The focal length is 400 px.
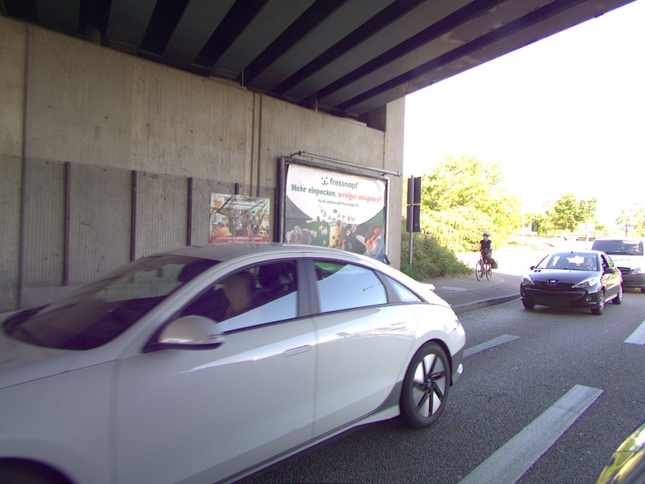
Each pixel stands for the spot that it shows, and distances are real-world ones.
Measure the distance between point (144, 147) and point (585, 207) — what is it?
56575 mm

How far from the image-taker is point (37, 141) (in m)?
6.39

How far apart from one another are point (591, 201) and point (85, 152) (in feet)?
191

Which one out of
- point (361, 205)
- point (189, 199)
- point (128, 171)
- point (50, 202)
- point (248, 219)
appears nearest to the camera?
point (50, 202)

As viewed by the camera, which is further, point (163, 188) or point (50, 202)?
point (163, 188)

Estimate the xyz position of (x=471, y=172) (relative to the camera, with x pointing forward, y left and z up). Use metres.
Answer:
(62.58, -23.17, 10.40)

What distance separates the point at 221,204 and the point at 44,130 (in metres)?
3.30

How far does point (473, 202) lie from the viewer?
5554 centimetres

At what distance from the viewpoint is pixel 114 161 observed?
7144 mm

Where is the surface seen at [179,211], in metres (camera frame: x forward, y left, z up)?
(7.93, 2.85, 0.58)

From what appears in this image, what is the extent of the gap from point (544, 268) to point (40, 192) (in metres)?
10.8

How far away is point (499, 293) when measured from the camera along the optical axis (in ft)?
36.3

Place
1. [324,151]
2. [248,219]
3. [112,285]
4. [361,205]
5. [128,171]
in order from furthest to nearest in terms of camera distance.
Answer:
[361,205], [324,151], [248,219], [128,171], [112,285]

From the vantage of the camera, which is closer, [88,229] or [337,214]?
[88,229]

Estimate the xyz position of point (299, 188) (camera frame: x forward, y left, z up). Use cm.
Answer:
(974, 56, 125)

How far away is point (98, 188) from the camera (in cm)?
697

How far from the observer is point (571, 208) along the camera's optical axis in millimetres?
51541

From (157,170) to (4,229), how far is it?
258 cm

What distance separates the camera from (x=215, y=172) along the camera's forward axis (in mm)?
8415

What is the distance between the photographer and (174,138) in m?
7.85

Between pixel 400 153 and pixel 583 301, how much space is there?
6224 millimetres

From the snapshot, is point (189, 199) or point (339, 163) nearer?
point (189, 199)

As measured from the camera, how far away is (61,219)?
6627 mm
